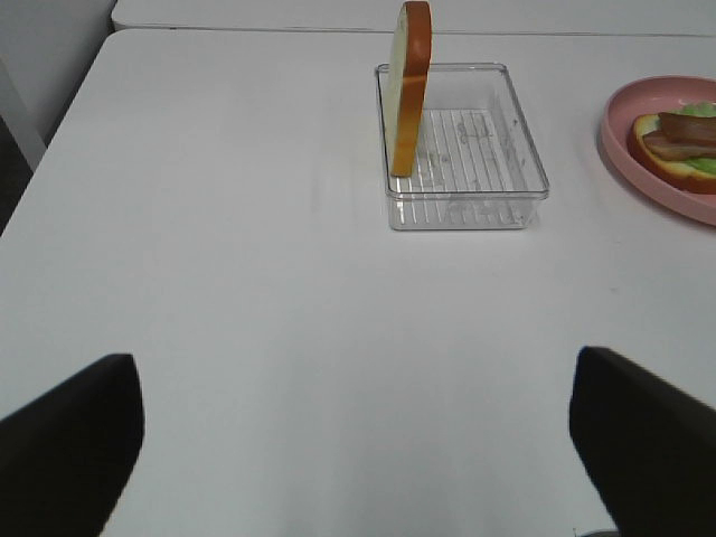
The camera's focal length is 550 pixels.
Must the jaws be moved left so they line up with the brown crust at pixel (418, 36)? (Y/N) N
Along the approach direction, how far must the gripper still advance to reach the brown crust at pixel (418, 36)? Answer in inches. Approx. 14.5 in
